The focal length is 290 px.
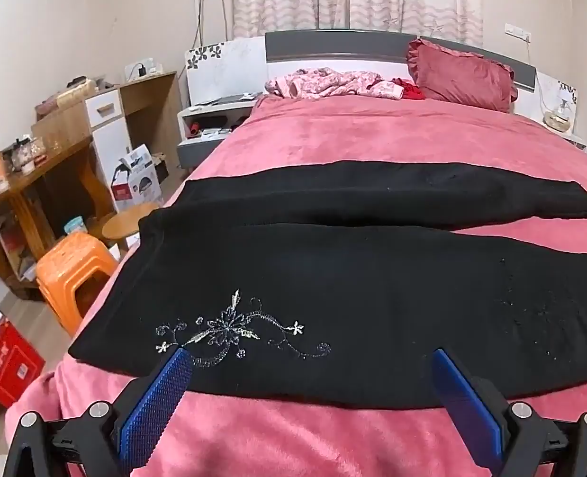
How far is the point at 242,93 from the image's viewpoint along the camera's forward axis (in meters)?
1.642

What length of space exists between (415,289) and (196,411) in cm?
21.9

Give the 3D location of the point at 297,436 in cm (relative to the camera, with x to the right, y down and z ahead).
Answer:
(0.1, 12.8, 16.0)

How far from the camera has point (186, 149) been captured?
1.570 m

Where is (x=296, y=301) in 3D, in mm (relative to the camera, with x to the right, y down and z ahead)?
(2, 57, 260)

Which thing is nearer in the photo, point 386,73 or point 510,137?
point 510,137

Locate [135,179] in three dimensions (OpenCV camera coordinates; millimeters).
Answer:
(-768, -300, 1266)

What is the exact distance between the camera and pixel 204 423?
0.561ft

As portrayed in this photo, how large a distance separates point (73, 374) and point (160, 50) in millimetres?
2104

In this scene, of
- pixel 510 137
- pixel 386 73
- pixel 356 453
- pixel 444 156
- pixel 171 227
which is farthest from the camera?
pixel 386 73

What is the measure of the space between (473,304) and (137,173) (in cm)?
145.5

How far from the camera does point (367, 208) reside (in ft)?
1.182

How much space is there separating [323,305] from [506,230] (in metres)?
0.280

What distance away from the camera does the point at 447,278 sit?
26.3cm

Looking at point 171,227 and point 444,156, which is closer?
point 171,227

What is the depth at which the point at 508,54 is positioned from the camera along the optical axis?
1.258 m

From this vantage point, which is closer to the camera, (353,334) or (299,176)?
(353,334)

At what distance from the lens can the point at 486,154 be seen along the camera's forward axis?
1.899 ft

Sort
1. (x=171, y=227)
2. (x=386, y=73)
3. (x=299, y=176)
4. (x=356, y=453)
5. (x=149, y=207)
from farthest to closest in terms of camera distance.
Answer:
1. (x=386, y=73)
2. (x=149, y=207)
3. (x=299, y=176)
4. (x=171, y=227)
5. (x=356, y=453)

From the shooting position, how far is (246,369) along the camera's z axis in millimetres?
207

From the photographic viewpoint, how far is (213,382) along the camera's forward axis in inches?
7.81

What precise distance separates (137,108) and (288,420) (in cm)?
196.9

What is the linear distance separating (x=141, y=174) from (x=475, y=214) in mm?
1424
